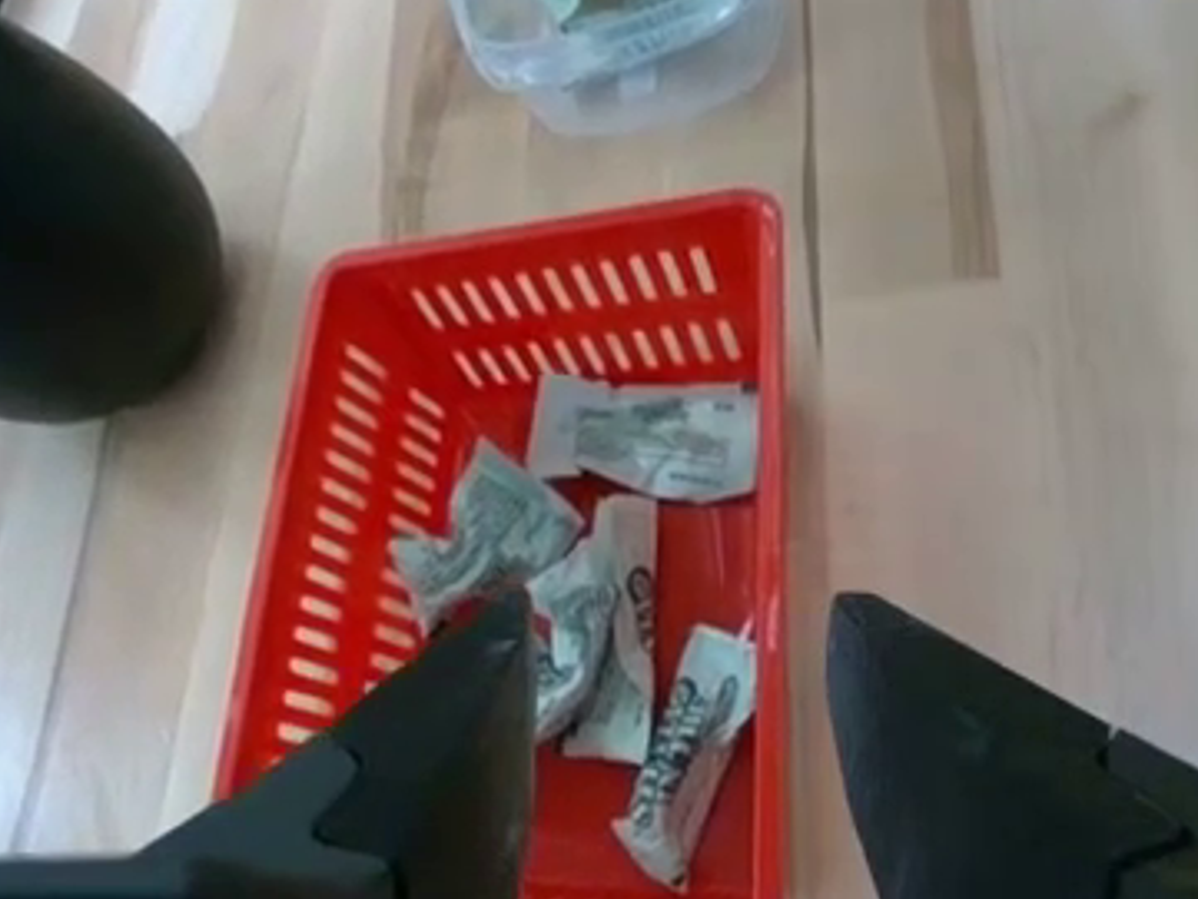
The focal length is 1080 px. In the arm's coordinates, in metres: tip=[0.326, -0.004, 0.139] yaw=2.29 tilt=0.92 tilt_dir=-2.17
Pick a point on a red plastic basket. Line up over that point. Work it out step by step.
Red plastic basket: pixel (353, 472)
Going straight down, the gripper lands at: (846, 858)
Offset right in the picture ~ -0.101 m
Offset up in the picture ~ 0.085 m
Picture right, in the arm's axes = (cos(yaw), sin(yaw)) = (cos(2.29), sin(2.29)) = (-0.659, 0.752)
Picture up, in the arm's axes = (-sin(yaw), cos(yaw)) = (-0.752, -0.659)
Move = offset right * picture right + offset up * picture up = -0.101 * (-0.659, 0.752) + 0.085 * (-0.752, -0.659) = (0.003, -0.132) m
New position = tip + move = (0.326, -0.004) + (0.003, -0.132) = (0.329, -0.136) m
Distance to move = sqrt(0.003**2 + (-0.132)**2) = 0.132 m
Already lined up (within 0.02 m)? 0.132 >= 0.02, so no
